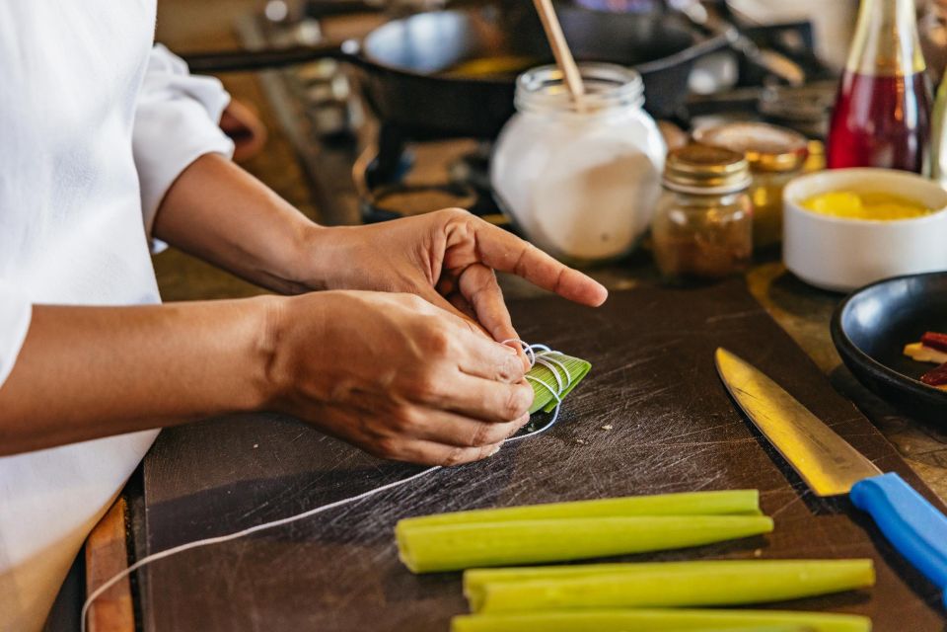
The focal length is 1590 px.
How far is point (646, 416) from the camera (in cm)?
91.1
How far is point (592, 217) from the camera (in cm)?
107.3
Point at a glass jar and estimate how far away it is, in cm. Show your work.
Location: (579, 164)
Opposite edges: (579, 67), (581, 261)
Apparent size = √((581 - 579)² + (261 - 67)²) = 194 px
True size ≈ 13.0 cm
Distance = focal length × true size / apparent size = 1590 × 13.0 / 194 = 106.5 cm
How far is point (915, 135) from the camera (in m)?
1.068
